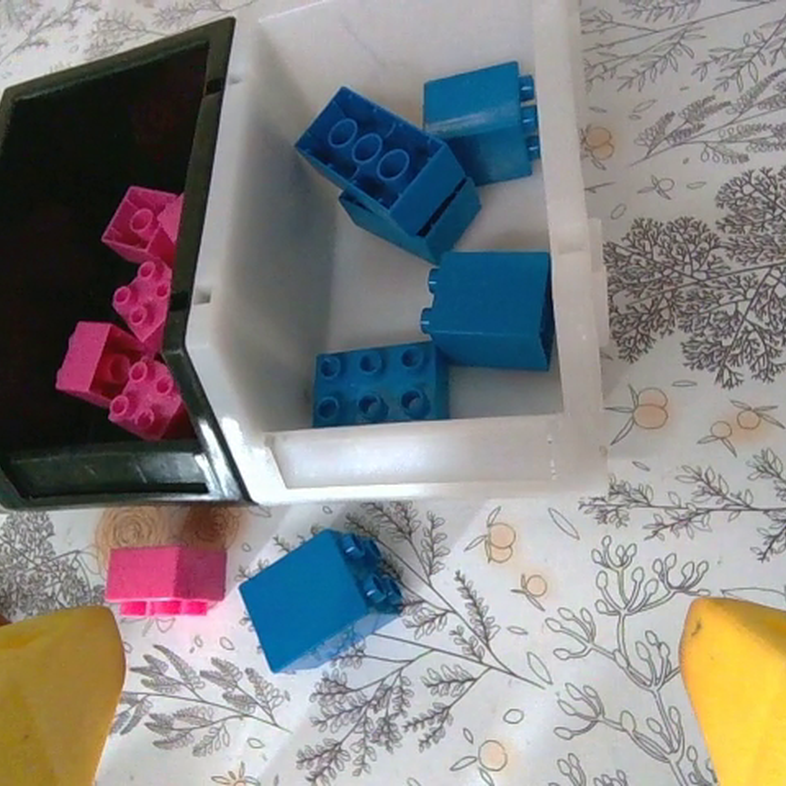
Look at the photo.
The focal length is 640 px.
If the arm was aimed at the loose pink brick at (166, 578) but stopped at the loose blue brick at (316, 596), on which side of its target did it miss, right or left?
1) right
2) left
1) right
If the picture were reflected across its vertical centre line, is the loose blue brick at (316, 596) then to the left or right of the loose pink brick at (166, 578)?
1) left
2) right
1) left
